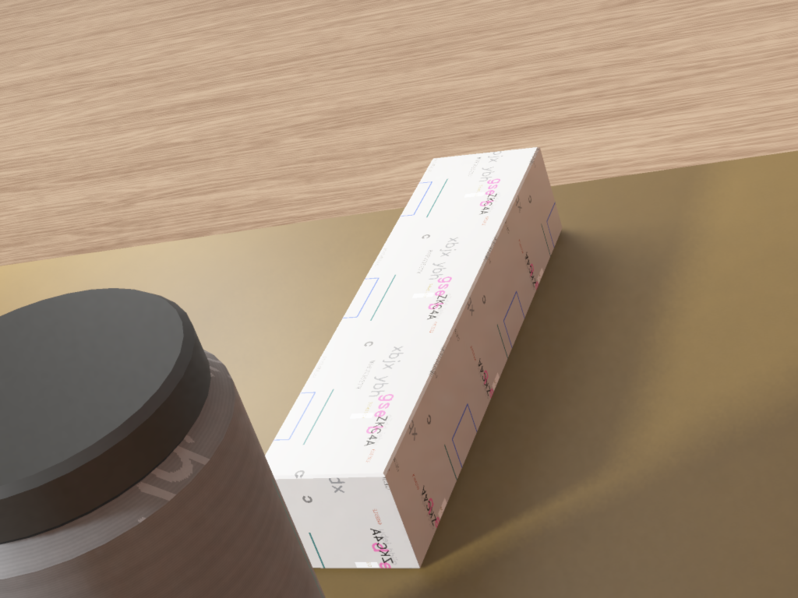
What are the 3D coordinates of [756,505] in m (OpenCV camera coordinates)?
(0.108, 0.063, 0.489)

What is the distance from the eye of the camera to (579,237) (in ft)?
2.14

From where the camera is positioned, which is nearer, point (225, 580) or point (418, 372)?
point (225, 580)

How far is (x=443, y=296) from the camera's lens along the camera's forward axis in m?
0.57

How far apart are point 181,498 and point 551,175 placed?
1778 millimetres

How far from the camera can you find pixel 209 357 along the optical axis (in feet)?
1.31

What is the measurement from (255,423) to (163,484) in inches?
9.88

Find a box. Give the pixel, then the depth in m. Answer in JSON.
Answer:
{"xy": [416, 363], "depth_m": 0.536}

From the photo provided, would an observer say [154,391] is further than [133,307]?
No

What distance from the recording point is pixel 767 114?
207.4 cm

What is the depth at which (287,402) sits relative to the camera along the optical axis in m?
0.61

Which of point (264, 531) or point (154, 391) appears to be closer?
point (154, 391)

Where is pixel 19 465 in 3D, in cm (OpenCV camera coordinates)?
(-8.2, 3.6, 34.8)

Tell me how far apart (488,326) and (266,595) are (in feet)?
0.69

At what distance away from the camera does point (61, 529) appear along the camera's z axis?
35.0 centimetres

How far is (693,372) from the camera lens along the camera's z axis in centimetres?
55.4

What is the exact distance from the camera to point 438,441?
0.53 meters

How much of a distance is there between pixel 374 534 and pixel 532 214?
0.568ft
